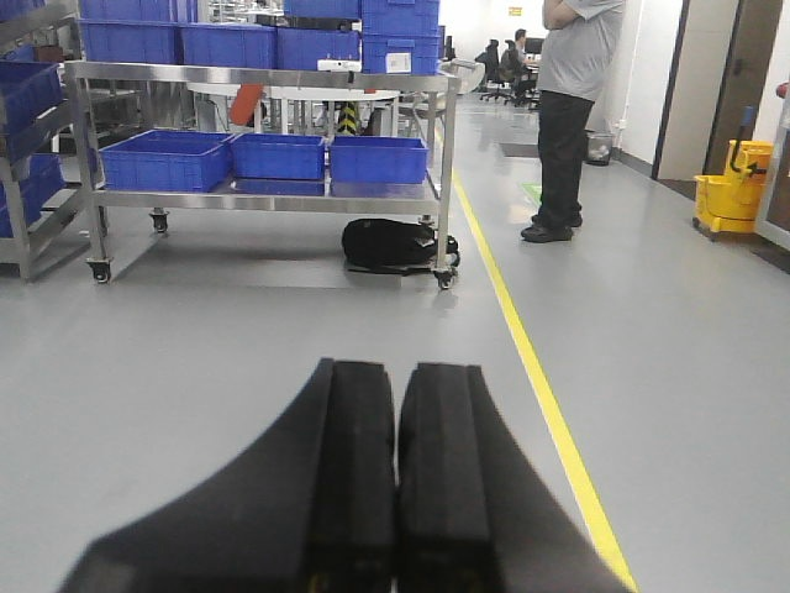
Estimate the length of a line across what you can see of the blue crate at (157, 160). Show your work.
Physical span ≈ 52.4 cm
Edges: (103, 160), (231, 160)
Apparent span = 231 − 103 = 128 px
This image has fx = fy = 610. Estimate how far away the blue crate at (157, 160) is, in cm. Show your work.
Depth = focal length × physical span / apparent span = 610 × 52.4 / 128 = 249.7 cm
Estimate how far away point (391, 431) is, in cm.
9.6
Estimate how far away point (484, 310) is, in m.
2.371
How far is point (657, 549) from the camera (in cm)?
127.9
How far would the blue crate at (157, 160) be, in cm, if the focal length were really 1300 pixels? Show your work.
Depth = focal length × physical span / apparent span = 1300 × 52.4 / 128 = 532.2 cm
